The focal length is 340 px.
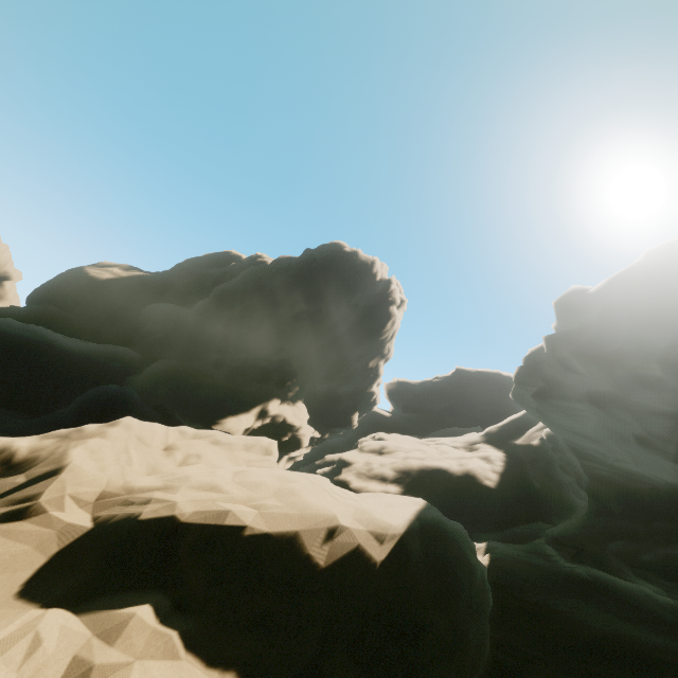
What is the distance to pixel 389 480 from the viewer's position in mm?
27156

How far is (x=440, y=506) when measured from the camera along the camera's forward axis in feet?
81.7

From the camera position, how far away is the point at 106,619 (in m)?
3.67

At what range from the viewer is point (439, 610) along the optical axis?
4.74 meters

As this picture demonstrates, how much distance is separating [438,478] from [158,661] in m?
27.3

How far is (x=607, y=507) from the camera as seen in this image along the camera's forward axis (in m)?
15.3

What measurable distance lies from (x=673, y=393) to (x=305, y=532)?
28.7ft

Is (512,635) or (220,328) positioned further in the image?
(220,328)

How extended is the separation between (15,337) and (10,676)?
2604cm

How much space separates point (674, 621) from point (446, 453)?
17.8 m

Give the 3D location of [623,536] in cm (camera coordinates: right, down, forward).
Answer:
(1090, 757, 1299)

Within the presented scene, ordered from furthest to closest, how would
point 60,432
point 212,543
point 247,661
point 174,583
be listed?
point 60,432 > point 212,543 > point 174,583 > point 247,661

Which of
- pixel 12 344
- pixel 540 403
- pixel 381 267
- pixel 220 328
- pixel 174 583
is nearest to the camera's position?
pixel 174 583

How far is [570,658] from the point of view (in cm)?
1286

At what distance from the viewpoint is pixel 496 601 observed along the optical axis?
15.4 metres

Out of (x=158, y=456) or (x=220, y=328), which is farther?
(x=220, y=328)

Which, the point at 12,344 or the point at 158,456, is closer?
the point at 158,456

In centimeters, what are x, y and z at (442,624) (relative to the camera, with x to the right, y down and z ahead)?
(142, 391, 464)

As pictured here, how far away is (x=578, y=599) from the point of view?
1516 centimetres

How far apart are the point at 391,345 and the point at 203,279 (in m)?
26.5

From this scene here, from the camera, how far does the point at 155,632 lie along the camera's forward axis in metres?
3.66

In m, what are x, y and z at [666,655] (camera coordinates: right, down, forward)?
(11.69, 11.27, 12.09)

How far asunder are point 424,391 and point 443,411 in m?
5.39
